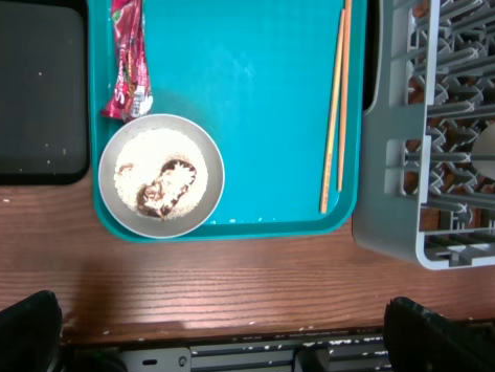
What's the sideways correction so the jaws line up with the teal tray at (240, 52)? Answer in a sentence. That's 18mm right.
Estimate depth: the red wrapper at (131, 103). Tell me briefly. Approximately 319mm.
What's the end-effector-frame vertical offset between the gripper's line and the red wrapper at (131, 103)? Answer in a sentence. I'd say 5mm up.
What's the forward offset of the bowl at (152, 228) from the fingertips along the tool axis? Tell me briefly. Something like 218mm.
Which way to the bowl at (152, 228) from the tool tip, left or right? Tell me briefly. Left, I think.
800mm forward along the gripper axis — would that still leave it short of the teal tray at (240, 52)? Return a boolean. False
